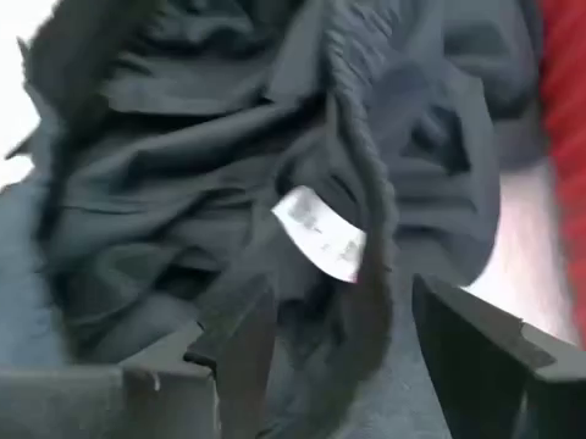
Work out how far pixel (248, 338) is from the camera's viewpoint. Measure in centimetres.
It's 7cm away.
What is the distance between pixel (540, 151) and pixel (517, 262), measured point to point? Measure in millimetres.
Around 103mm, point to point.
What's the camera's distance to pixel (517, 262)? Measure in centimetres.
I'd estimate 30cm.
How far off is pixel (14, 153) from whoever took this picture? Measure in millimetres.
Close to 318mm.
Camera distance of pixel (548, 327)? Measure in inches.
About 11in from the camera.
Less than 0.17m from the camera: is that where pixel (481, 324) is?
Yes.
